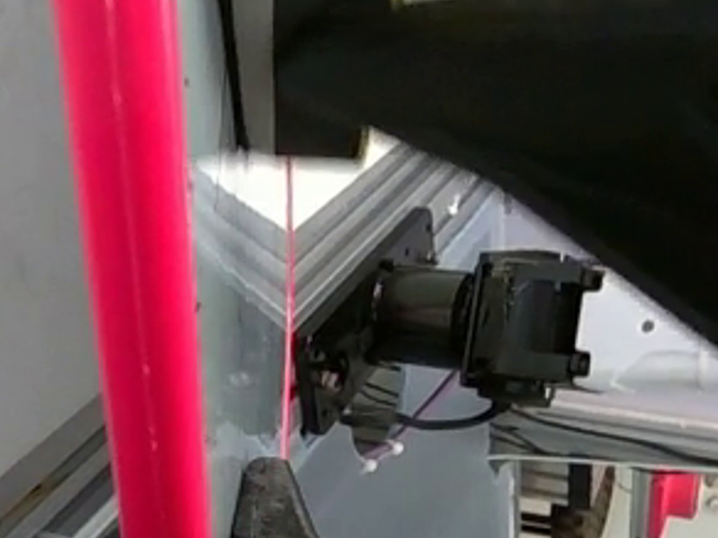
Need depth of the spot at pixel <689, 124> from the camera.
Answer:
approximately 10.1 cm
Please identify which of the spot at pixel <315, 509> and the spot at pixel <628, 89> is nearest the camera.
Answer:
the spot at pixel <628, 89>
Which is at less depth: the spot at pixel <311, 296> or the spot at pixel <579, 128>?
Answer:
the spot at pixel <579, 128>
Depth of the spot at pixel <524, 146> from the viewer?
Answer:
approximately 10.8 cm
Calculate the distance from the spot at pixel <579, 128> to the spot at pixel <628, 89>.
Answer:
approximately 0.9 cm
